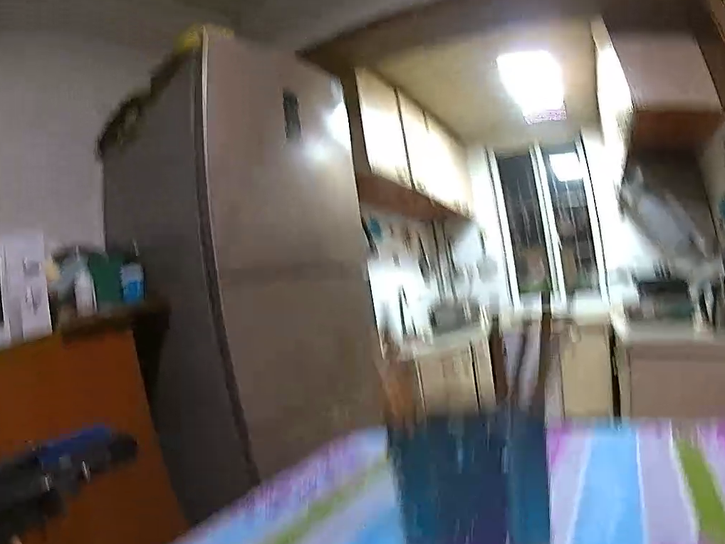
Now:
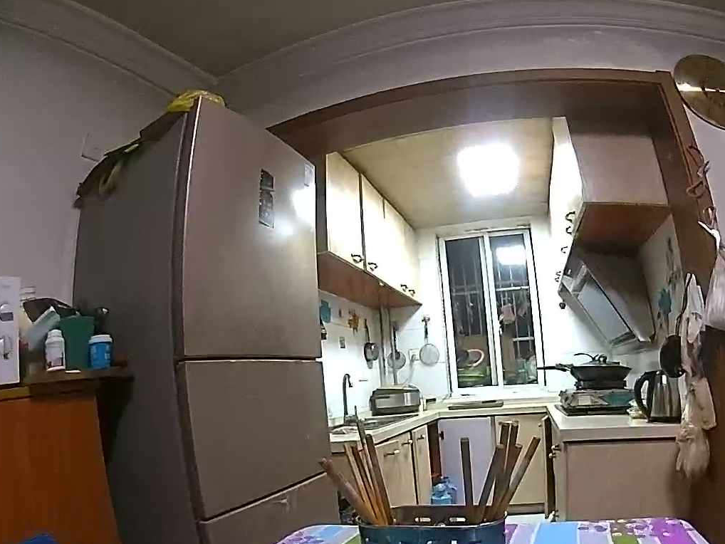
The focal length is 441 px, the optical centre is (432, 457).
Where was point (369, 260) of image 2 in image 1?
[416, 176]
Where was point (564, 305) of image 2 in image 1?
[623, 216]
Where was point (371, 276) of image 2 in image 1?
[420, 192]
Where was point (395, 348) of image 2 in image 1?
[452, 263]
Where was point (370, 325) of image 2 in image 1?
[425, 241]
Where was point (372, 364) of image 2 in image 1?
[429, 280]
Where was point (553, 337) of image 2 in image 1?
[613, 249]
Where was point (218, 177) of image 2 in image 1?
[238, 104]
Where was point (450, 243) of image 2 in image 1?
[501, 157]
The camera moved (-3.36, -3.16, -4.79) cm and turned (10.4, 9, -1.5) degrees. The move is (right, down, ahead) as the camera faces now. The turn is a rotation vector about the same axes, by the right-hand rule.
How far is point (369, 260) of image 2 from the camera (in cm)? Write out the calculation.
Same point in image 1: (416, 176)
Lens distortion: too large to triangulate
Depth ~ 229.6 cm
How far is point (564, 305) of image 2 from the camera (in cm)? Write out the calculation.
Same point in image 1: (623, 216)
Lens distortion: too large to triangulate
Depth ~ 324.9 cm
